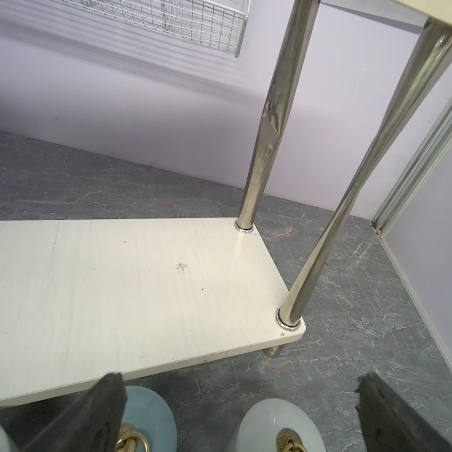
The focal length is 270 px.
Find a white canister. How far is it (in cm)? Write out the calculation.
Location: (277, 431)
Endpoints: (229, 442), (323, 442)
Size in the image = 323 − 229 = 94 px
Real size ≈ 7.6 cm
Depth = focal length × real size / size in the image = 270 × 7.6 / 94 = 21.8 cm
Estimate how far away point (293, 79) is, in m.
0.284
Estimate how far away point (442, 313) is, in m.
0.500
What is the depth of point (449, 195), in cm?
53.3
